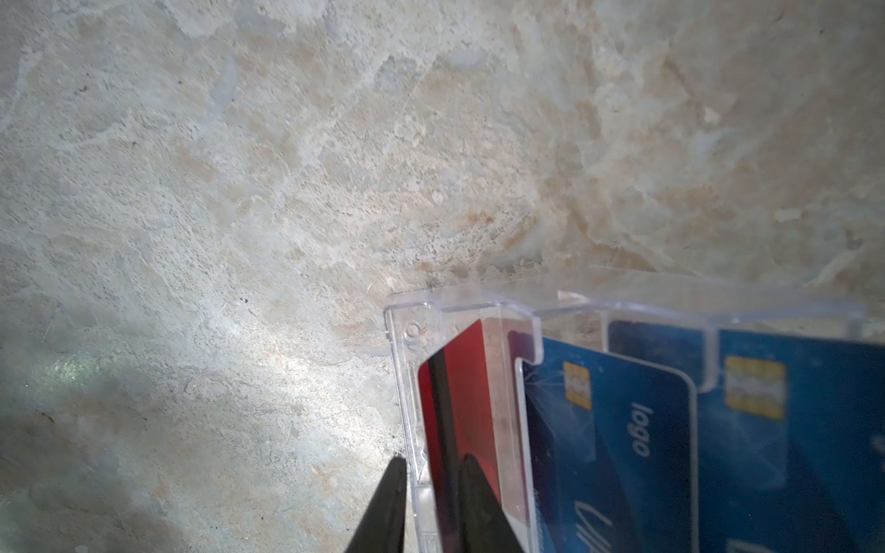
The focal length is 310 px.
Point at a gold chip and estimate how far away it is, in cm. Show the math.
Location: (579, 394)
Endpoints: (575, 365), (579, 406)
Apparent span = sqrt((579 - 575)**2 + (406 - 365)**2) = 41 px
Physical span ~ 1.1 cm
Depth = focal length * physical span / apparent span = 310 * 1.1 / 41 = 8.3 cm
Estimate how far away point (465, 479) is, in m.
0.083
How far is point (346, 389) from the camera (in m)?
0.167
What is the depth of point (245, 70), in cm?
14.7
